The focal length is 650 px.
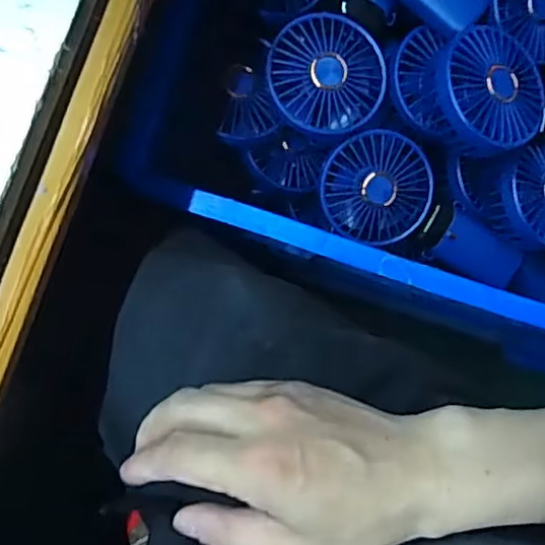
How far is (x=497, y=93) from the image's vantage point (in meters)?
0.429

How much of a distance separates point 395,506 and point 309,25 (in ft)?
1.093

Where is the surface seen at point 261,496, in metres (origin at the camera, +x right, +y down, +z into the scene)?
(-0.004, 0.095, 0.279)

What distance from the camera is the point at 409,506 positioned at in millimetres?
288

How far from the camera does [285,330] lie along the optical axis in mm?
434

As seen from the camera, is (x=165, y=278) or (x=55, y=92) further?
(x=165, y=278)

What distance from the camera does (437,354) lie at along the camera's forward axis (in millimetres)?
917

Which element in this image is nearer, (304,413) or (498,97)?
(304,413)

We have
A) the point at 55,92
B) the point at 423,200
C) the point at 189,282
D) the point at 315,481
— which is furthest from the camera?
the point at 423,200

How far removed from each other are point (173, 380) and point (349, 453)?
0.537ft

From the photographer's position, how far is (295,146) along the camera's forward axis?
0.550 metres

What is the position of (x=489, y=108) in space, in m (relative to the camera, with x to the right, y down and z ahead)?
(0.149, -0.112, 0.431)

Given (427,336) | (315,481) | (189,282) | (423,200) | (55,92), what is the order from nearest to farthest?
(315,481)
(55,92)
(189,282)
(423,200)
(427,336)

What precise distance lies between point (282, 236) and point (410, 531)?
0.833 feet

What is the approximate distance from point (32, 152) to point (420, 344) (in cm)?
71.3

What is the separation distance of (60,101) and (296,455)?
19.8 centimetres

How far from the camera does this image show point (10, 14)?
0.305 meters

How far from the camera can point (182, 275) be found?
16.60 inches

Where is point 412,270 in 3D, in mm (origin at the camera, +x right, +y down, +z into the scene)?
(107, -1, 485)

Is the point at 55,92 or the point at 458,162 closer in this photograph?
the point at 55,92

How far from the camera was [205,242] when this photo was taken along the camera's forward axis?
496 millimetres

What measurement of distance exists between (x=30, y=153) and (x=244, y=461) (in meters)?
0.169

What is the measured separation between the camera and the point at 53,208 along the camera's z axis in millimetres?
325
